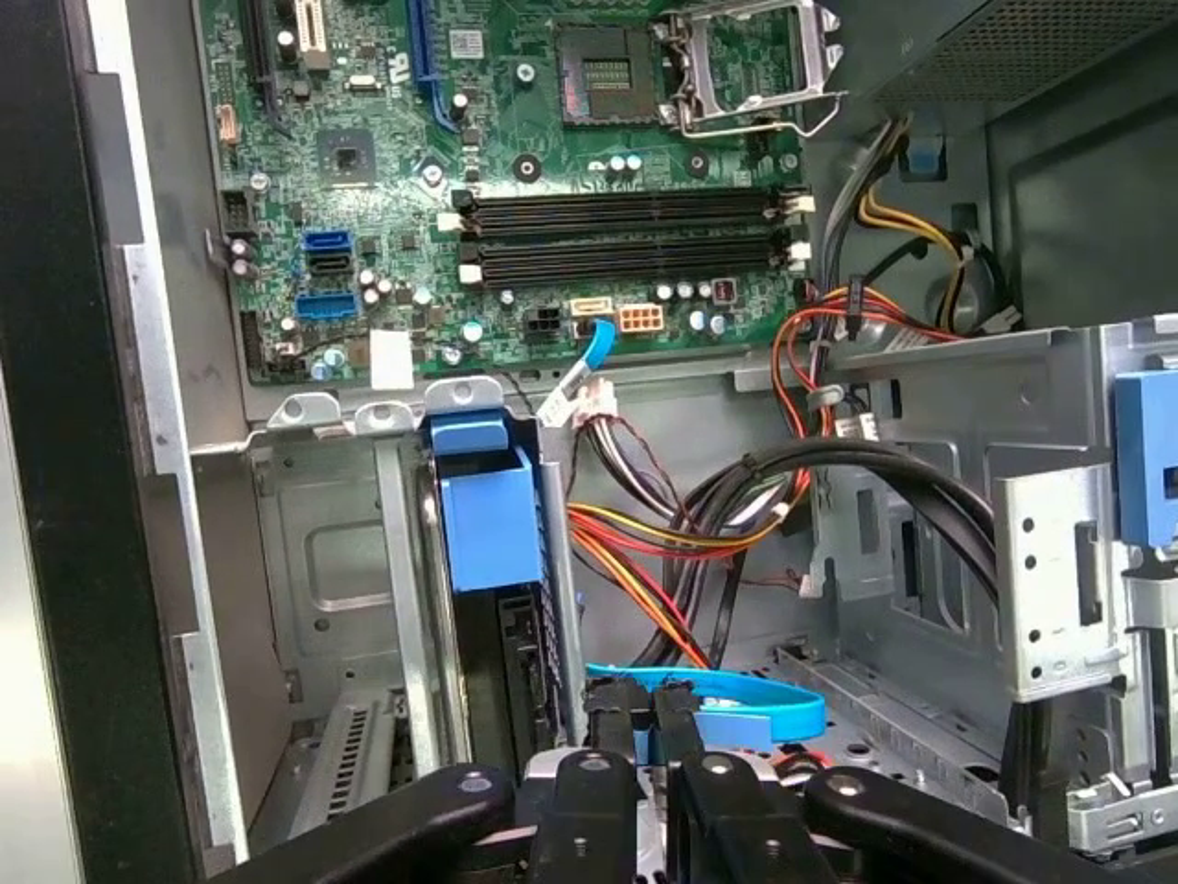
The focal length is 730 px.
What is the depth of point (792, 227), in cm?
30.9
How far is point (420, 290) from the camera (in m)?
0.290
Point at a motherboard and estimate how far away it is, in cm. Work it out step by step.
Position in the image: (475, 179)
Endpoints: (219, 191), (805, 191)
Size in pixels = 805 - 219 = 586 px
Actual size ≈ 23.8 cm
Distance from the camera = focal length · actual size / size in pixels = 730 · 23.8 / 586 = 29.6 cm
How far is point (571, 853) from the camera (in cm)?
8.5
